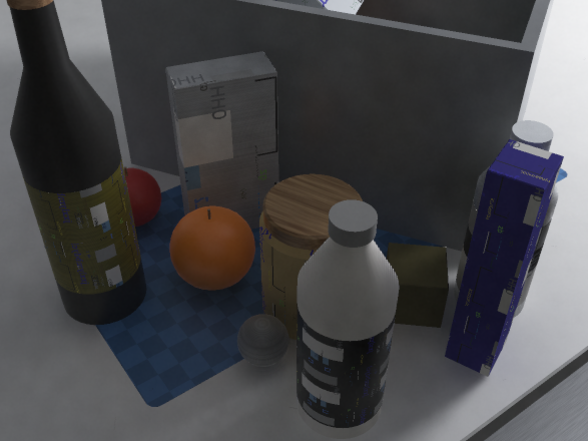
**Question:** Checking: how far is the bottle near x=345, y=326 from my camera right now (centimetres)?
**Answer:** About 44.7 cm.

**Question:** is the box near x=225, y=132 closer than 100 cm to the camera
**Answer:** Yep.

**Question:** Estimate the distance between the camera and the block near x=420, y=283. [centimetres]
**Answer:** About 58.6 cm.

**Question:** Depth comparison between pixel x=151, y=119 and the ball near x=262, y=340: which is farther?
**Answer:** Pixel x=151, y=119.

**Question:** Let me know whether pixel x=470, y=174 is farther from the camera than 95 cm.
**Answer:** Nope.

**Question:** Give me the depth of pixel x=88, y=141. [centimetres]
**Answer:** About 50.1 cm.

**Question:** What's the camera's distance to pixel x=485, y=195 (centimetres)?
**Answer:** About 47.4 cm.

